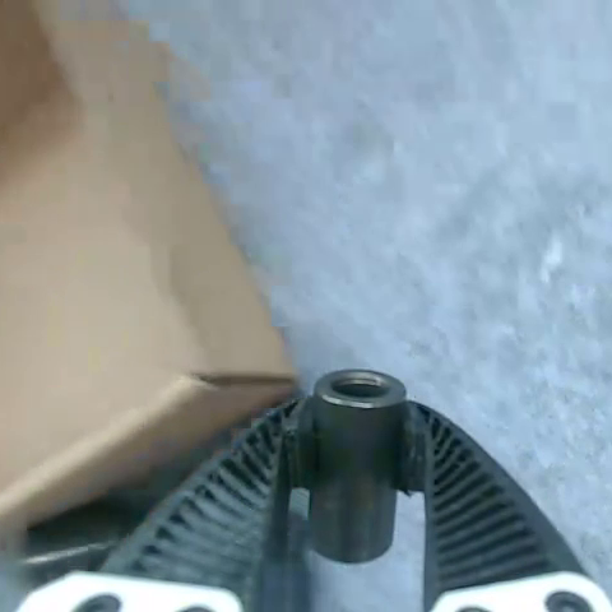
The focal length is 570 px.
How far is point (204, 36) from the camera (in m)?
0.207
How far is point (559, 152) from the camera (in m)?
0.167
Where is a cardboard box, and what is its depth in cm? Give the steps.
Position in the image: (123, 343)
Edge pixels: (129, 26), (129, 477)
Apparent span = 477 - 26 = 451 px
Real span ≈ 15.4 cm
Distance = focal length * real span / apparent span = 570 * 15.4 / 451 = 19.5 cm
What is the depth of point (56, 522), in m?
0.185
